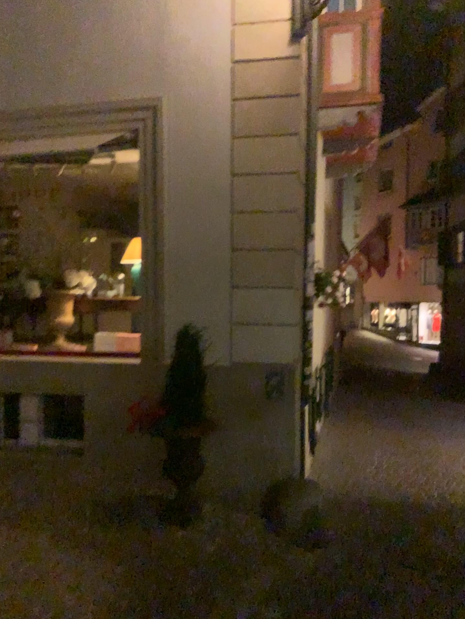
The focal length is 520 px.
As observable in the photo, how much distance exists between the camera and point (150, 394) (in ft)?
15.2

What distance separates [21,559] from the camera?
3.24 meters

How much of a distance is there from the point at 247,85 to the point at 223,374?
2441 mm

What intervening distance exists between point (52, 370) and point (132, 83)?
8.72 ft

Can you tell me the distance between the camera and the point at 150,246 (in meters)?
4.55

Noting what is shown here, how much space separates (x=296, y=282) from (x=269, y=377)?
2.74 ft

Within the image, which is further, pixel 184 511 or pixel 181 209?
pixel 181 209

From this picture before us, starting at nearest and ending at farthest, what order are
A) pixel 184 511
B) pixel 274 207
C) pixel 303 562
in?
pixel 303 562, pixel 184 511, pixel 274 207

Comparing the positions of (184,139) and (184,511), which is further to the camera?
(184,139)

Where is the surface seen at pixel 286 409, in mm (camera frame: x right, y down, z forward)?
(448, 826, 4336)

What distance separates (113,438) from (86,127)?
9.13 feet

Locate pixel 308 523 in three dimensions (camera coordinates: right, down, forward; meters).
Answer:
(0.59, 1.68, 4.11)

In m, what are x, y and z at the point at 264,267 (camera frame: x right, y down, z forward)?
(0.27, -0.35, 4.37)

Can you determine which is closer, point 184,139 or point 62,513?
point 62,513

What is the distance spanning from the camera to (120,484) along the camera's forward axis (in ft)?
14.6

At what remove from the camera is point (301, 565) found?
12.1 ft

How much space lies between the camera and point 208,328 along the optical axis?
448cm

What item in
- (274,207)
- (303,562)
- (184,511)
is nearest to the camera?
(303,562)

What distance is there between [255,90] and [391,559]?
3816 mm

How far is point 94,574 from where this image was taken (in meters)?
3.16

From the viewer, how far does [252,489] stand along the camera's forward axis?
14.6ft

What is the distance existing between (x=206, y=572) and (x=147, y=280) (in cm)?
235

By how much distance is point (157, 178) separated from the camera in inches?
178
